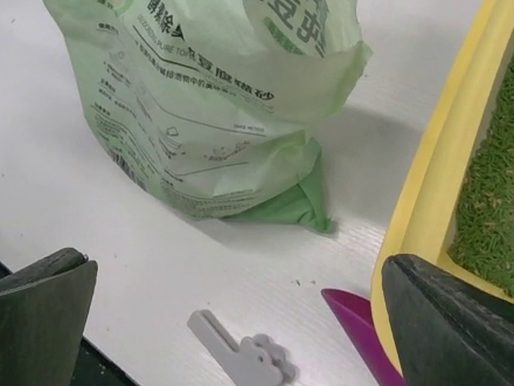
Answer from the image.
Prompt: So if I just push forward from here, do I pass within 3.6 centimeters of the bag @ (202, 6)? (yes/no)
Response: yes

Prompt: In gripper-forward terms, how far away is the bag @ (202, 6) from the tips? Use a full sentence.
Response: The gripper's remaining advance to be level with the bag @ (202, 6) is 15.7 centimeters.

